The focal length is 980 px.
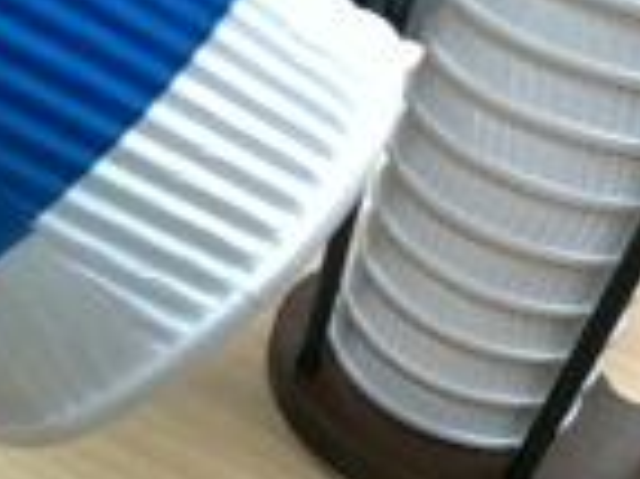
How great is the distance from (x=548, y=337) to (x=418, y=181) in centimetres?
5.1

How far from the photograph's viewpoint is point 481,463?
0.860 ft

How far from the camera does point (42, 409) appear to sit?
0.113 metres

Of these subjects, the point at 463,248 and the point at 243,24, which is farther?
the point at 463,248

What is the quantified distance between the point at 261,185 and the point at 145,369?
0.024 m

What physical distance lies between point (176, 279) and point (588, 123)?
137mm

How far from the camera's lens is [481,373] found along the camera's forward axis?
253 mm

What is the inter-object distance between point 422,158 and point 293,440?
0.086 m

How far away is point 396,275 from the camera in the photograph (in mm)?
254

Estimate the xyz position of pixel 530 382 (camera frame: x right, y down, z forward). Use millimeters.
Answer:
(55, 37, 255)

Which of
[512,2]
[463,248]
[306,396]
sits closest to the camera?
[512,2]

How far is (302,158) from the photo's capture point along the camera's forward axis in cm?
10.7

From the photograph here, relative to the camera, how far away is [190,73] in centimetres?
10.0

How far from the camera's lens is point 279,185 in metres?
0.106

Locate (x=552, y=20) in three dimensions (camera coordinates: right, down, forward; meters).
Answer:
(0.050, -0.047, 0.207)

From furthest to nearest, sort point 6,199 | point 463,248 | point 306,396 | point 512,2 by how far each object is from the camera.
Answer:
point 306,396 → point 463,248 → point 512,2 → point 6,199

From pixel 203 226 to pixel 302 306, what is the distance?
19.8 cm

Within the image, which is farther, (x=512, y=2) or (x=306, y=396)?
(x=306, y=396)

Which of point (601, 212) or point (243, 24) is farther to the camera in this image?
point (601, 212)

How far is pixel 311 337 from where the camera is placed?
10.66 inches

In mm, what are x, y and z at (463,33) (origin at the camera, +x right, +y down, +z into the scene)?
(33, -48, 225)

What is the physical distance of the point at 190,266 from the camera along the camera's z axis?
10.3cm
